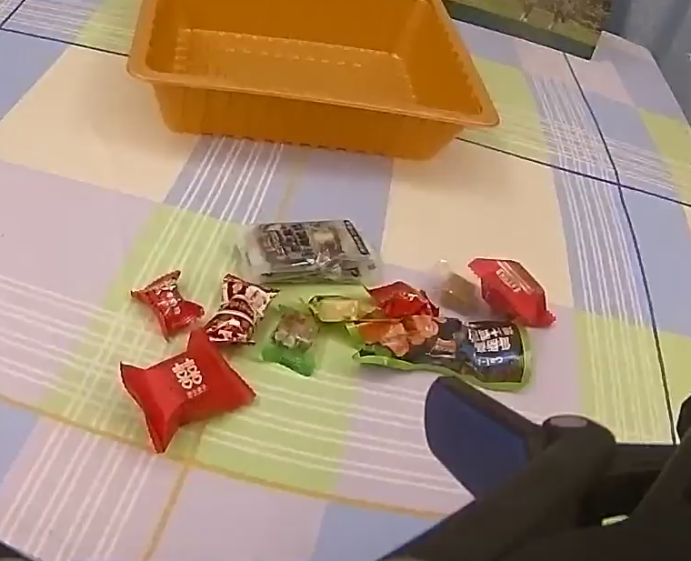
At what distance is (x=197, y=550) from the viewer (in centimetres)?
29.1

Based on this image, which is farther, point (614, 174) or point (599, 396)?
point (614, 174)

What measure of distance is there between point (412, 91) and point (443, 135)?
11.9 cm

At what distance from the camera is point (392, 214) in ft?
1.609

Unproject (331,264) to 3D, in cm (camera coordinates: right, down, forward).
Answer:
(-0.9, -1.0, 41.5)

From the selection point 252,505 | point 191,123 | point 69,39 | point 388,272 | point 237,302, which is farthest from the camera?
point 69,39

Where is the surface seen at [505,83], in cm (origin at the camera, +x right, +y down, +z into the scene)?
(17.4, -20.1, 68.3)

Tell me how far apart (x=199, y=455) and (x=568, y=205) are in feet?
1.252

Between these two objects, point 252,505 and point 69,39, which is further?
point 69,39

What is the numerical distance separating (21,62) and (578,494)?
1.852ft

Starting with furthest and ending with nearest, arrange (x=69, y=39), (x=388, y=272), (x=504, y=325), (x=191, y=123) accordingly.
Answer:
1. (x=69, y=39)
2. (x=191, y=123)
3. (x=388, y=272)
4. (x=504, y=325)

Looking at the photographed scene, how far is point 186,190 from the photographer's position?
0.454 m

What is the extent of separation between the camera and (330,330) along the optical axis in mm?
400

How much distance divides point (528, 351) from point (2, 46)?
49.4cm

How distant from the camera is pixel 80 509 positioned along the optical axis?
0.287 metres

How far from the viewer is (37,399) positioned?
0.317 m

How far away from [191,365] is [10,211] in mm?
178

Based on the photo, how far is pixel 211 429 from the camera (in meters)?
0.336

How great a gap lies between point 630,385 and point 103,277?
1.148ft

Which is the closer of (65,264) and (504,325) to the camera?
(65,264)

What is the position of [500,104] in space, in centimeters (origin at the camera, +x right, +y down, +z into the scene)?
(15.7, -16.9, 64.5)

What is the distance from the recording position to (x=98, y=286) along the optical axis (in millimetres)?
378

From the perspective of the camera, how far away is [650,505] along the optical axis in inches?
2.97
